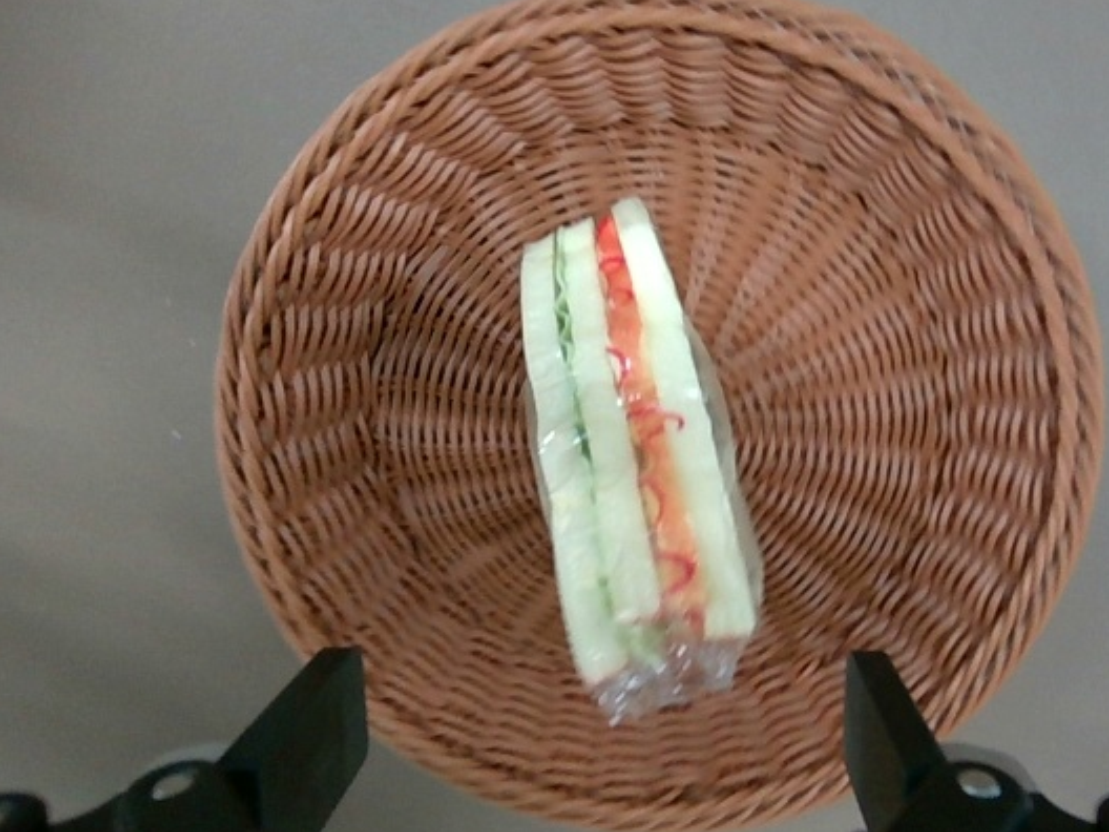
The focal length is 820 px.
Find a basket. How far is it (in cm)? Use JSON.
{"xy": [897, 307], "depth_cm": 29.6}
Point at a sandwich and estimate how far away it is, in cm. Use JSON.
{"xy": [635, 454], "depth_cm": 22.0}
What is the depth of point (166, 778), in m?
0.10
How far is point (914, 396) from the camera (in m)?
0.30
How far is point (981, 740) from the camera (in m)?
0.35
